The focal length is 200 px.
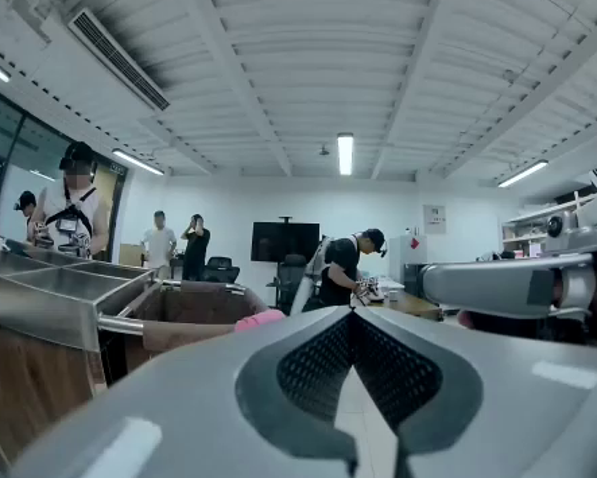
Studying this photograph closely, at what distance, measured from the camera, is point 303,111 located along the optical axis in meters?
2.232

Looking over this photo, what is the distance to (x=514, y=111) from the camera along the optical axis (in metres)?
1.335

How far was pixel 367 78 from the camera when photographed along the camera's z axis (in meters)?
1.635

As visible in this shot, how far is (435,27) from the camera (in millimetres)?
845

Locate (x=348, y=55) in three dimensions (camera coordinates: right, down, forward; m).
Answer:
(0.379, -1.714, 1.414)

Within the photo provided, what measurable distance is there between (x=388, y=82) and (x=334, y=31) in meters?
0.813

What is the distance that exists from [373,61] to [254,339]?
2.299 meters

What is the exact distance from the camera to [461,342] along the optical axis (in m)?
0.058

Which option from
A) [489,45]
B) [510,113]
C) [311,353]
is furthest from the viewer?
[510,113]

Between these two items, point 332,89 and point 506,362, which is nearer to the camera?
point 506,362

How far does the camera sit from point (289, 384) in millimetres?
69

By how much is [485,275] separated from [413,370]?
54mm

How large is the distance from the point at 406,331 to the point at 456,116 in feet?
10.038

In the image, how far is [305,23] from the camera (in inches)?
45.79

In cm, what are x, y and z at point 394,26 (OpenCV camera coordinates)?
(69.6, -178.4, 101.9)

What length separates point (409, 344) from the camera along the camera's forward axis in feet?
0.219

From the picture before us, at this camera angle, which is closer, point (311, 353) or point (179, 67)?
point (311, 353)

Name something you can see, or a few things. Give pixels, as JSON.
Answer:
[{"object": "cloth", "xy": [260, 317]}]
